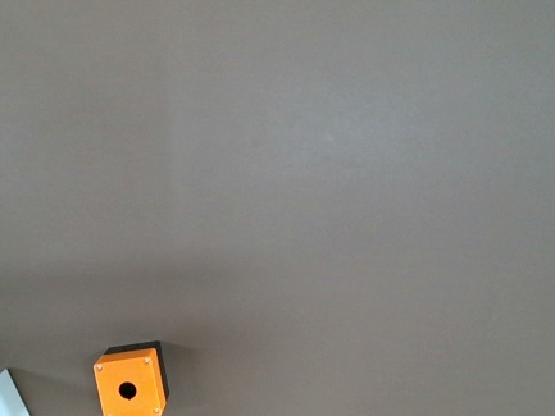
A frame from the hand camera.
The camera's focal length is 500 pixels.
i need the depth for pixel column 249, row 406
0.648 m.
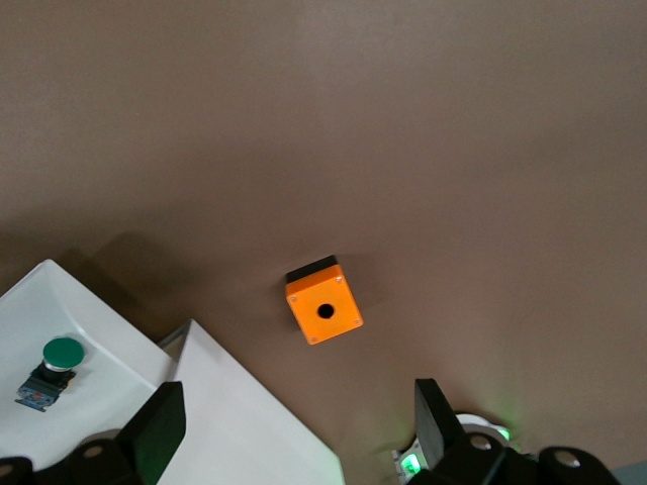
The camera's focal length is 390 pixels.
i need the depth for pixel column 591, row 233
0.556 m.
